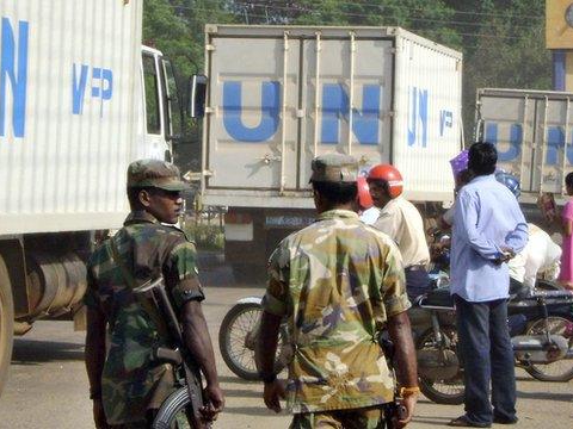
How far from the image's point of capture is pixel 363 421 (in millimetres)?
10349

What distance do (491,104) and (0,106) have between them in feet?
126

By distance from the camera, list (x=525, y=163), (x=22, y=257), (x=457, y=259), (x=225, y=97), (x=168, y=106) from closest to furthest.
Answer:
1. (x=457, y=259)
2. (x=22, y=257)
3. (x=168, y=106)
4. (x=225, y=97)
5. (x=525, y=163)

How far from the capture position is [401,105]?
130 ft

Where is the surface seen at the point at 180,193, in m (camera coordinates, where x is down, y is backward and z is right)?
(-0.08, -11.24, -0.39)

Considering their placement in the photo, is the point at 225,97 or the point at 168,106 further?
the point at 225,97

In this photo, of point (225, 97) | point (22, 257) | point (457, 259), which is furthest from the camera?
point (225, 97)

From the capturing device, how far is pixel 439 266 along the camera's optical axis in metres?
22.8

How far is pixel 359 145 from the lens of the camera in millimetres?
39210

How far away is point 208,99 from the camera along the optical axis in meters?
39.1

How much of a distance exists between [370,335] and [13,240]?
35.9ft

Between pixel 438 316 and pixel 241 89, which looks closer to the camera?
pixel 438 316

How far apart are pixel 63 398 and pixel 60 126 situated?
2.55m

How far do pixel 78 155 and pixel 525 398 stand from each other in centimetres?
432

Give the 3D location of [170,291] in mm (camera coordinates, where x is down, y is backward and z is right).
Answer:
(275, -10779, -415)

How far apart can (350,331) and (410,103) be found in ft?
101

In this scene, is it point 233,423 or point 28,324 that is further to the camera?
point 28,324

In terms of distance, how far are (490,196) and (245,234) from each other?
73.0 ft

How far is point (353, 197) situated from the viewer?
419 inches

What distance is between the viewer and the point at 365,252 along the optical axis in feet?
34.0

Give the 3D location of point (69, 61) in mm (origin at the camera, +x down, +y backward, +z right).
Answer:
(-1139, -22427, -1608)

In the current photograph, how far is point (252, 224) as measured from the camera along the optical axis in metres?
40.2

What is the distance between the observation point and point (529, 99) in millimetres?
57231
